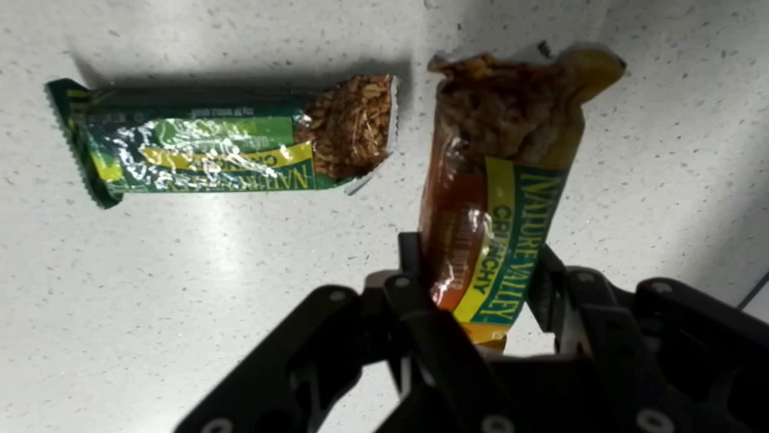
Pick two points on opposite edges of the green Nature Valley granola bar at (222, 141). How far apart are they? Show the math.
Actual size ≈ 12.9 cm
Opposite edges: (68, 143), (390, 140)
Size in the image = √((390 − 68)² + (143 − 140)²) = 322 px
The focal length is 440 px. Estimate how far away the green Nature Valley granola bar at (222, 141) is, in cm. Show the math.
Depth = focal length × actual size / size in the image = 440 × 12.9 / 322 = 17.6 cm
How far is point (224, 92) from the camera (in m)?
0.182
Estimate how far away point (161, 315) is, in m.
0.272
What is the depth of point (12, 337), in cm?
27.3
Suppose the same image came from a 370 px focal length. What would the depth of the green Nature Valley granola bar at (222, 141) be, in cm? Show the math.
Depth = focal length × actual size / size in the image = 370 × 12.9 / 322 = 14.8 cm
